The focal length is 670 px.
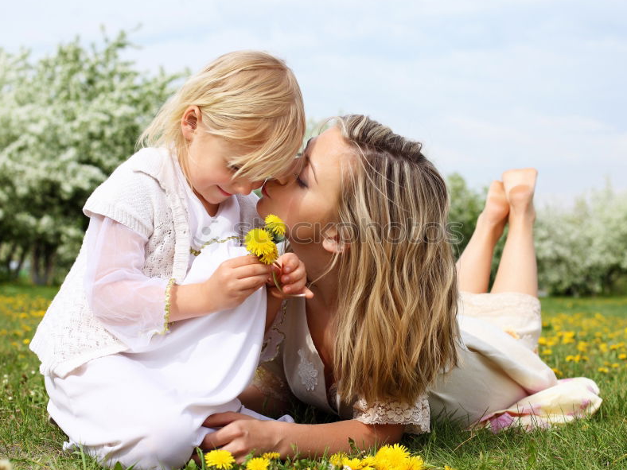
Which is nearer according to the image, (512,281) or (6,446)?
(6,446)

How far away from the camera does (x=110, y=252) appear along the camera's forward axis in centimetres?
242

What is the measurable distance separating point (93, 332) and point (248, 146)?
897 millimetres

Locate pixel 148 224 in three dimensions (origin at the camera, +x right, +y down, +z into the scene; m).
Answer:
(-0.61, -0.04, 2.49)

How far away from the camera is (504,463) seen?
2.47 m

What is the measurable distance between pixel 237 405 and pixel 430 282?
90 centimetres

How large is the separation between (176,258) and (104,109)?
1878 cm

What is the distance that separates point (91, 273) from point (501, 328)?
2671 millimetres

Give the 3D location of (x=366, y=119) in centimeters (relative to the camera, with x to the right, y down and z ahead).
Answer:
(22, -48, 282)

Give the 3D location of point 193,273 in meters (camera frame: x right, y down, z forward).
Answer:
(-0.44, 0.14, 2.50)

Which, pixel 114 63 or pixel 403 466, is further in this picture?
pixel 114 63

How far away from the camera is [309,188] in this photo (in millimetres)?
2679

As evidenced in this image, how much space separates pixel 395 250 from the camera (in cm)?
266

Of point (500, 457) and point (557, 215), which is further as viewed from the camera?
point (557, 215)

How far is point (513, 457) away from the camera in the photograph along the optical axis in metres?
2.53

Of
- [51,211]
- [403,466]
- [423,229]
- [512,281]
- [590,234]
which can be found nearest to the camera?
[403,466]

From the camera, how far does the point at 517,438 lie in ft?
9.36

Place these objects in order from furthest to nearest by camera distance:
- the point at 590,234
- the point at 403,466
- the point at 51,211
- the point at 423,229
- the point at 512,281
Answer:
the point at 590,234
the point at 51,211
the point at 512,281
the point at 423,229
the point at 403,466

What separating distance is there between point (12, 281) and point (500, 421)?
23955 mm

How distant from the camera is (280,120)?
2607 millimetres

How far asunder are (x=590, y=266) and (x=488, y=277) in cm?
3623

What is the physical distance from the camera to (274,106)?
2.60m

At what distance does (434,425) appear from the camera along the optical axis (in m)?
3.07
